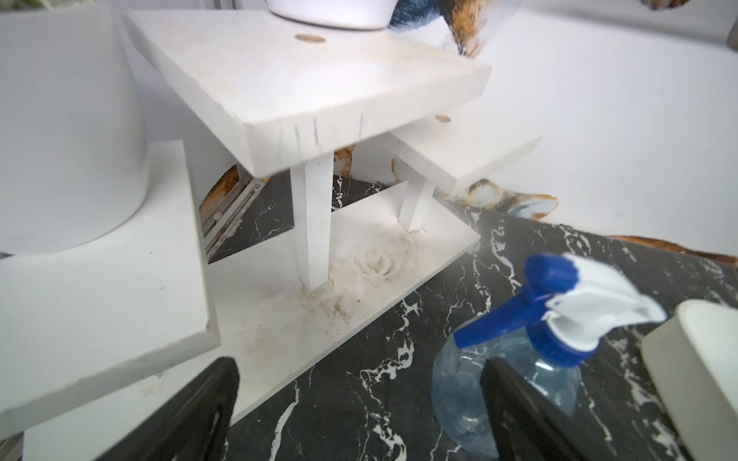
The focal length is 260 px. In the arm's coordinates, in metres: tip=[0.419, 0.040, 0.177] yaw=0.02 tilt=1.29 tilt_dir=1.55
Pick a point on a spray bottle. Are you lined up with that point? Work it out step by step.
Spray bottle: pixel (577, 298)
Going straight down, the gripper lands at: (332, 450)
Error right in the picture ≈ 0.093 m
Error up in the picture ≈ 0.025 m
Picture right, in the arm's axes = (cos(yaw), sin(yaw)) = (cos(0.02), sin(0.02)) = (1.000, 0.020)
Picture up, in the arm's axes = (-sin(yaw), cos(yaw)) = (-0.020, 1.000)
Move = error right × picture right + error up × picture up = 0.093 × (1.000, 0.020) + 0.025 × (-0.020, 1.000) = (0.092, 0.027) m
New position = tip + move = (0.419, 0.040) + (0.092, 0.027) = (0.511, 0.067) m
Distance to move = √(0.092² + 0.027²) = 0.096 m
Lined up (within 0.02 m)? 0.096 ≥ 0.02, so no
